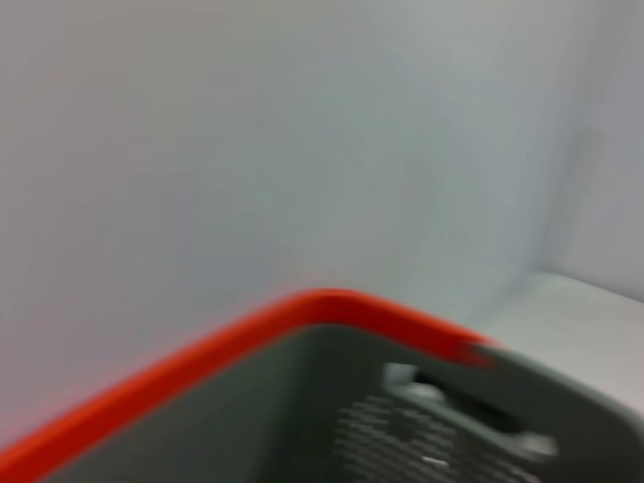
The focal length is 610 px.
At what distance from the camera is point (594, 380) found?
2.156 feet

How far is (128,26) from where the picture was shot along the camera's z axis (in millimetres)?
258

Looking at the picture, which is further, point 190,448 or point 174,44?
point 190,448

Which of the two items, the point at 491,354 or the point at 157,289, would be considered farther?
the point at 491,354

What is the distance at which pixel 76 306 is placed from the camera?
29.4 cm

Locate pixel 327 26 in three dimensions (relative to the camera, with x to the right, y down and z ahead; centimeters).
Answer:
(0.7, -12.0, 33.6)

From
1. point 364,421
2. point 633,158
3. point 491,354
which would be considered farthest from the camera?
point 633,158

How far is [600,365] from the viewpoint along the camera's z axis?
681mm

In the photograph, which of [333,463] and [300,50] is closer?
[300,50]

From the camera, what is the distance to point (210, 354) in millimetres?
357

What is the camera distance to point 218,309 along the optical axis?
1.182ft

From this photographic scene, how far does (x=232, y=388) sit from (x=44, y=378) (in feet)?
0.373

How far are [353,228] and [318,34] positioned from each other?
0.459ft

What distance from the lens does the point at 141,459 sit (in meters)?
0.336

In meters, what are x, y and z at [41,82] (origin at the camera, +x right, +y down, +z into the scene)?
(-0.106, -0.064, 0.241)

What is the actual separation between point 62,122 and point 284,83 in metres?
0.121

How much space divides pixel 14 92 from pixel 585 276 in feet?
2.582

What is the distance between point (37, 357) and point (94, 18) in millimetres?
154

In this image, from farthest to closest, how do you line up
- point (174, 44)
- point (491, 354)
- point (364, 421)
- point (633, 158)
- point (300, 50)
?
point (633, 158)
point (364, 421)
point (491, 354)
point (300, 50)
point (174, 44)

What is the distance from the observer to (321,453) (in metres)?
0.476

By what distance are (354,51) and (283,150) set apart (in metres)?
0.073

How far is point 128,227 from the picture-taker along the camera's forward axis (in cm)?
29.7

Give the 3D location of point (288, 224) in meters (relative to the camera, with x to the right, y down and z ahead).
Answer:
(-0.017, -0.013, 0.376)
